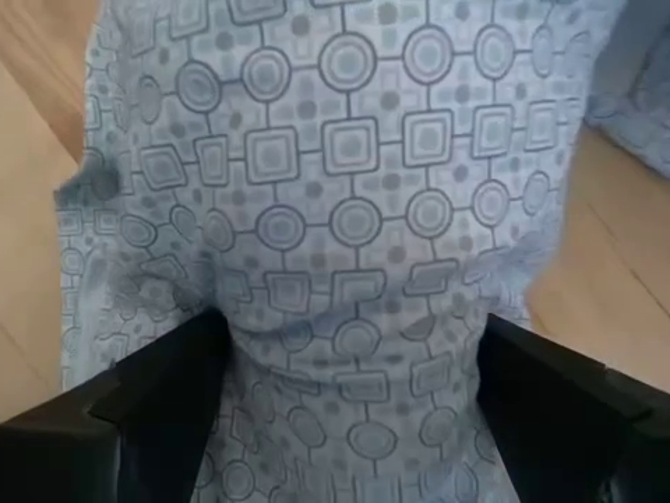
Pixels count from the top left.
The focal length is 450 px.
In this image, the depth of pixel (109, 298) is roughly 11 centimetres.
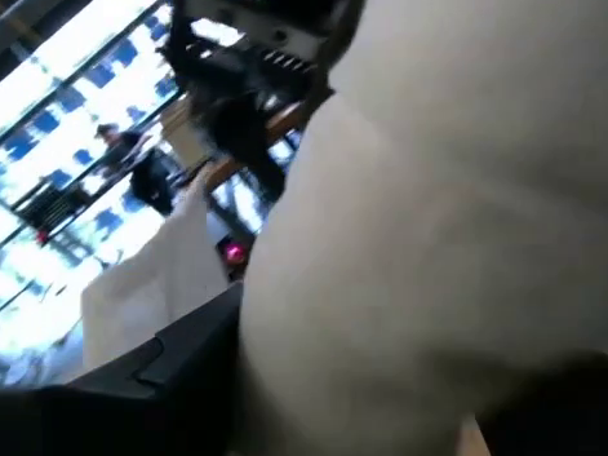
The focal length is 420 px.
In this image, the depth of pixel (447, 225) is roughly 6 centimetres.
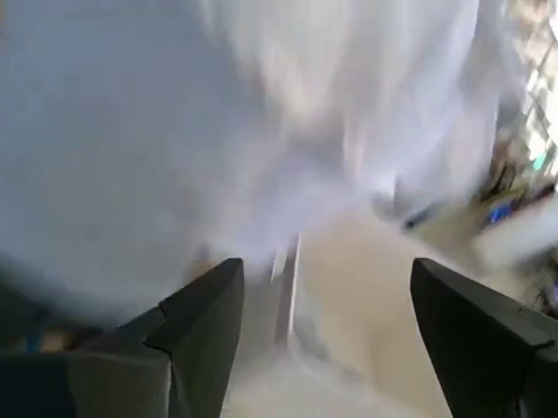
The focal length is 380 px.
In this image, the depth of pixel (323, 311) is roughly 68 centimetres.
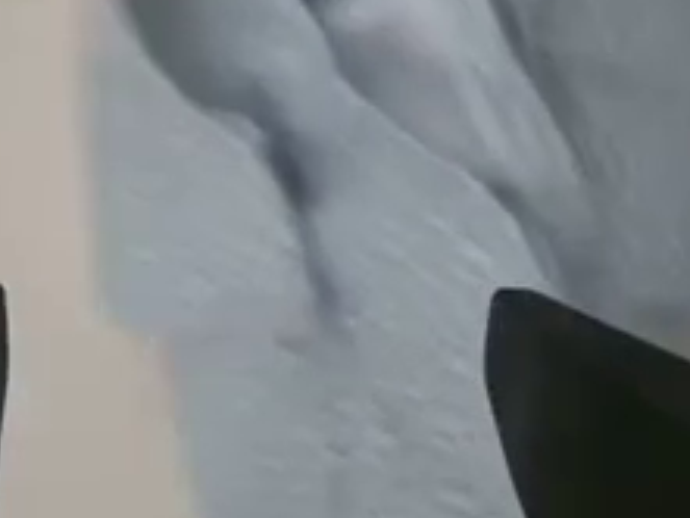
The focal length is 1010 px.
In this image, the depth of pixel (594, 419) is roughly 9 centimetres.
